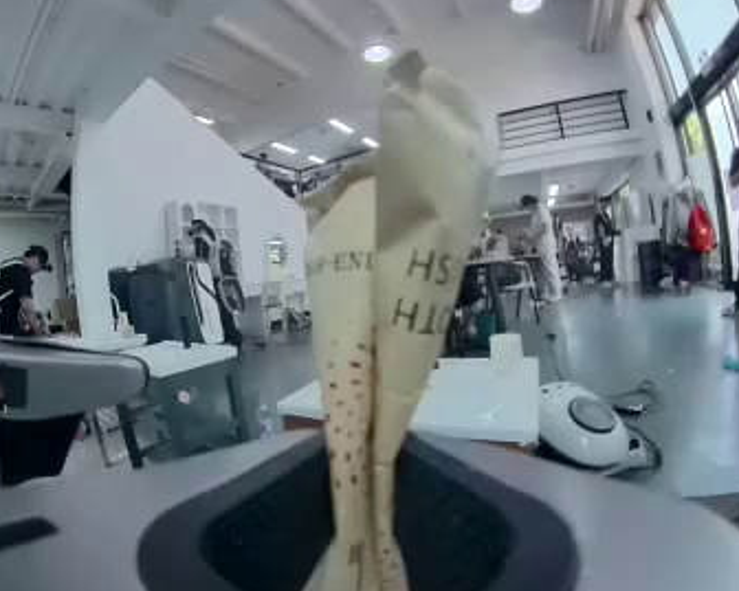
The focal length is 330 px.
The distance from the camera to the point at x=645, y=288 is 435 cm.
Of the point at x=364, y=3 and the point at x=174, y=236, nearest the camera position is the point at x=174, y=236.
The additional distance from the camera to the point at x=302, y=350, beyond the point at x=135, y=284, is 100 cm.
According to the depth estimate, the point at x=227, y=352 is 154 cm from the camera.
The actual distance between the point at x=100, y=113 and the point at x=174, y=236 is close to 174 cm.
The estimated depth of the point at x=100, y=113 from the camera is 217 cm.
